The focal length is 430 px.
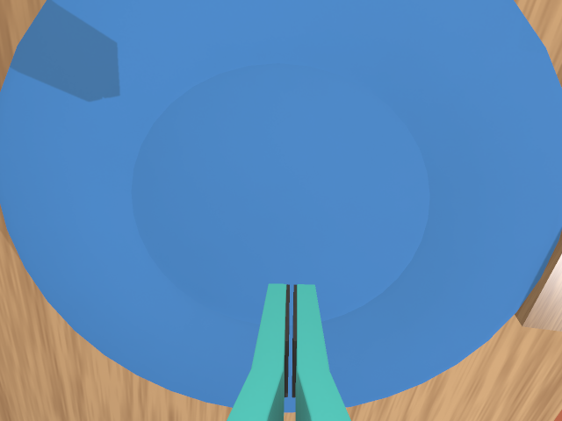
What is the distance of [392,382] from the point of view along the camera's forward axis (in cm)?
21.8

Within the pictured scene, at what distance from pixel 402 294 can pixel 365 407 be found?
3.64 inches

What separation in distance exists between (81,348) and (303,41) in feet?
0.66

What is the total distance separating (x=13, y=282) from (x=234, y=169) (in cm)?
13.4

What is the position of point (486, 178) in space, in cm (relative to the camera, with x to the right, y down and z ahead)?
(8.1, -1.3, 16.9)

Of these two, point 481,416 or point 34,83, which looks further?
point 481,416

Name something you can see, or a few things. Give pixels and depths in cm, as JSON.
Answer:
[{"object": "plate", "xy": [283, 180], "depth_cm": 18.1}]

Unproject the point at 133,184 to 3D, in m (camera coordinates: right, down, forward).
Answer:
(-0.063, -0.011, 0.184)

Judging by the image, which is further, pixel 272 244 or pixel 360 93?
pixel 272 244

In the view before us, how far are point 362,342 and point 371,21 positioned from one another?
0.15 metres

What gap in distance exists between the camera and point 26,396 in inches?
10.28

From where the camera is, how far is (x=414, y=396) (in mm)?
249

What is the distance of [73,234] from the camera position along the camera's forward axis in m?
0.19

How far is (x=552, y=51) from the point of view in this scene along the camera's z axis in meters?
0.16

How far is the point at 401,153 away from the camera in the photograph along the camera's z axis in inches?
6.82

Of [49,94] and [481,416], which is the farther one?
[481,416]

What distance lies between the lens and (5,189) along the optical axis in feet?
0.56

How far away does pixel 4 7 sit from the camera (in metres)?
0.15
